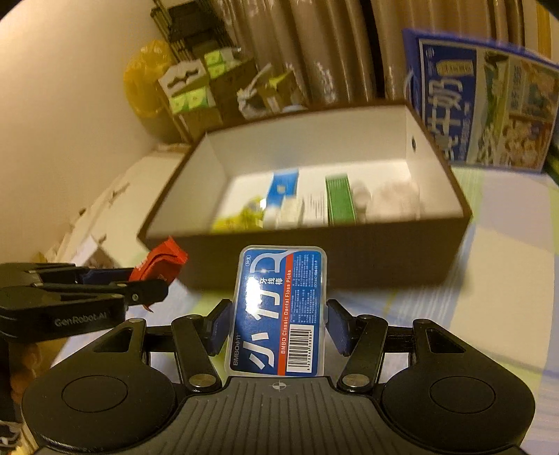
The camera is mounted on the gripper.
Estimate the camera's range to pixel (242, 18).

51.7 in

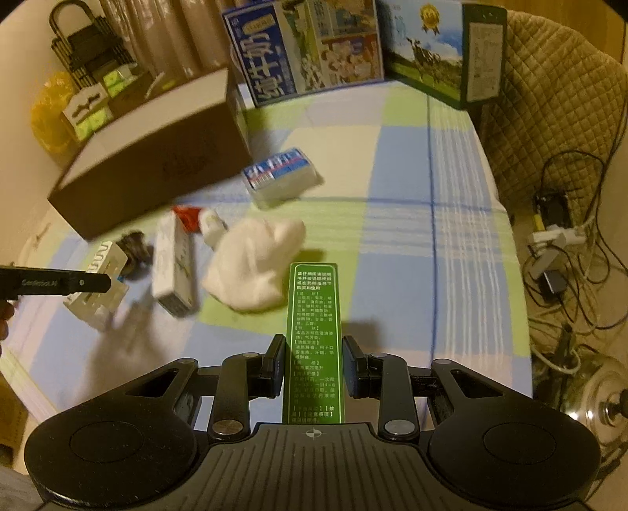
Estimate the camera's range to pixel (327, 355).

4.8 in

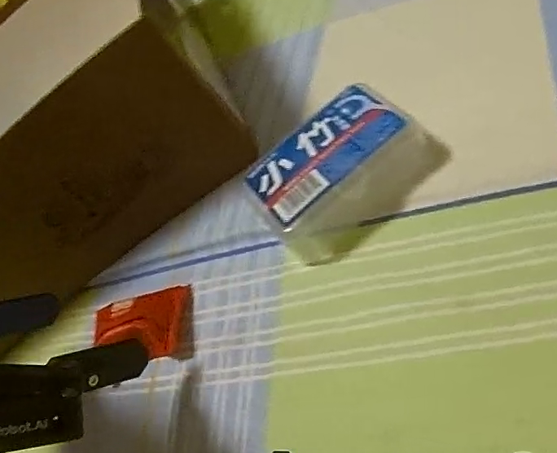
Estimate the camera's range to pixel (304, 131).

12.3 in

